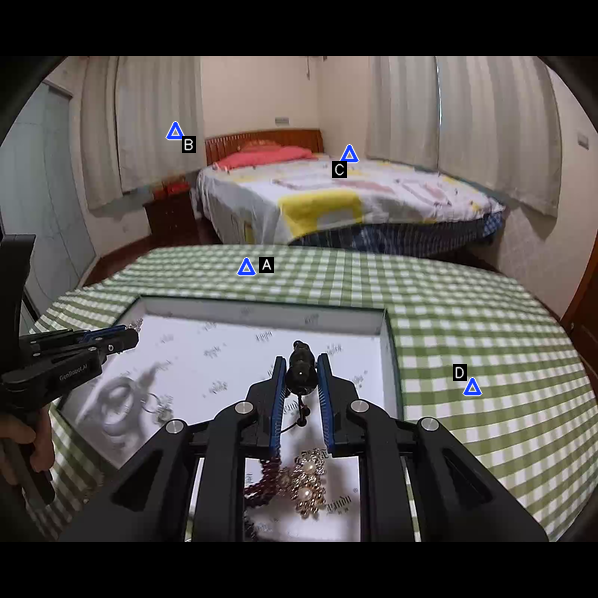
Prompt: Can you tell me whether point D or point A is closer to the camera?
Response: point D

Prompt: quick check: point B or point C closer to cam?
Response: point B

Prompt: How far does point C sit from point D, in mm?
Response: 2530 mm

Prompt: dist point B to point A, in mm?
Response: 2228 mm

